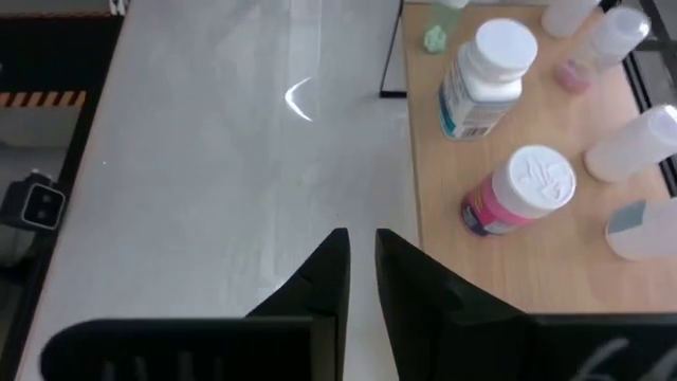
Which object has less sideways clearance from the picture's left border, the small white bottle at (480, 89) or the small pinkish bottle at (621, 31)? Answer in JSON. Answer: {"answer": "the small white bottle"}
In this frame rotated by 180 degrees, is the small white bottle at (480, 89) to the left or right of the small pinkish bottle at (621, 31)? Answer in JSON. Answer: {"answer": "right"}
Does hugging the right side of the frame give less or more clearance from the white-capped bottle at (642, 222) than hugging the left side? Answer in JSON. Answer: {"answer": "less"}
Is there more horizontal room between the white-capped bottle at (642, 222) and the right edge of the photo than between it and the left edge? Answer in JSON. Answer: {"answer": "no"}
